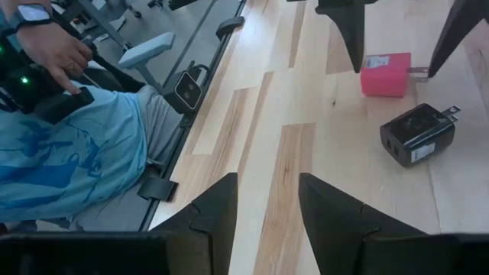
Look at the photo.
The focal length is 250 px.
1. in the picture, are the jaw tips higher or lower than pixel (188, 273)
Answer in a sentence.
The jaw tips are higher in the picture.
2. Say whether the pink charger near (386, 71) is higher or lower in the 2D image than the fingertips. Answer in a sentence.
In the 2D image, the pink charger near (386, 71) appears higher than the fingertips.
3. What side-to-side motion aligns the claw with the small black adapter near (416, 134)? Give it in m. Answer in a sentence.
The left-right offset of the small black adapter near (416, 134) with respect to the end effector is 0.117 m to the right.
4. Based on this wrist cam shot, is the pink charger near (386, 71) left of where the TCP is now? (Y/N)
N.
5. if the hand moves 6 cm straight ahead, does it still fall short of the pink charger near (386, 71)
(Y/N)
Y.
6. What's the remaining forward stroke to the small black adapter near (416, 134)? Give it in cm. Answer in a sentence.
The along-axis distance from the fingertips to the small black adapter near (416, 134) works out to 7.8 cm.
